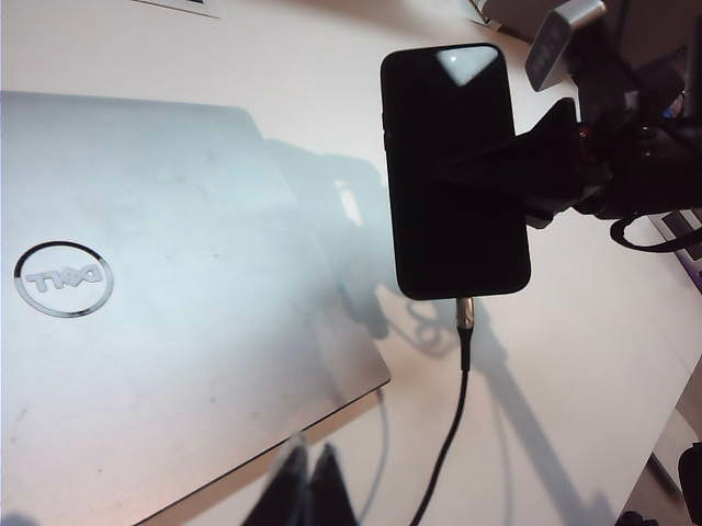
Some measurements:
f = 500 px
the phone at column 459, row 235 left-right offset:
2.6 inches to the right
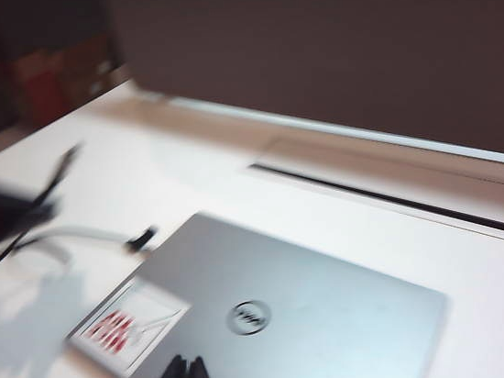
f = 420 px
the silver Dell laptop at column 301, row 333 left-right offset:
2.9 inches to the right
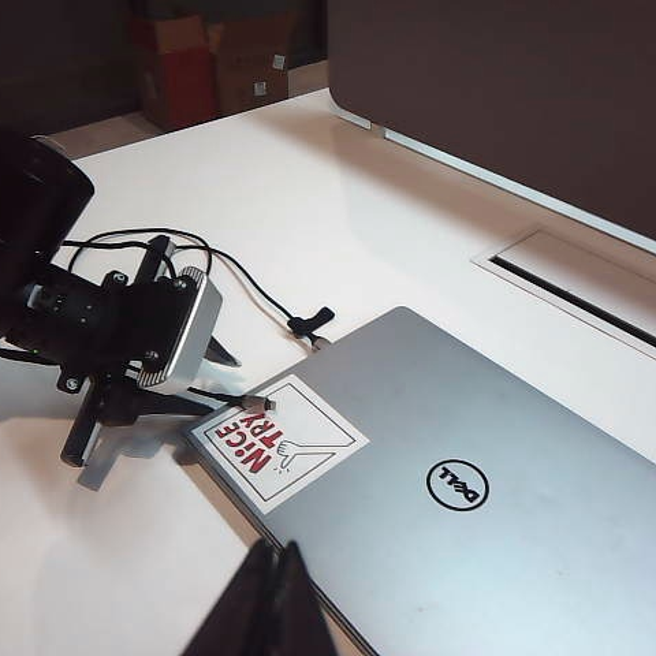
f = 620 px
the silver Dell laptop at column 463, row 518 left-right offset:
3.3 inches to the right
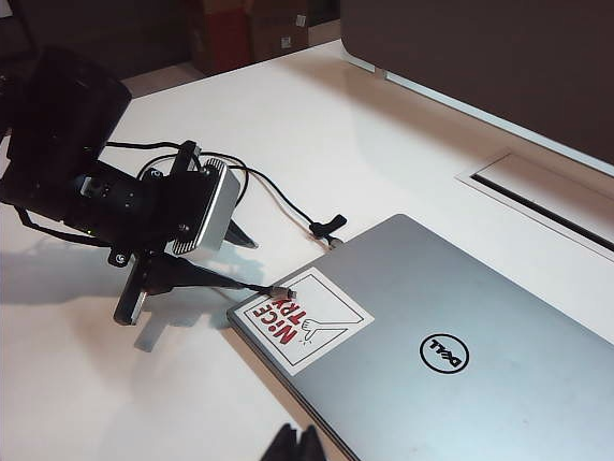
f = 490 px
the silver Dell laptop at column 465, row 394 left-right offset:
3.8 inches to the right
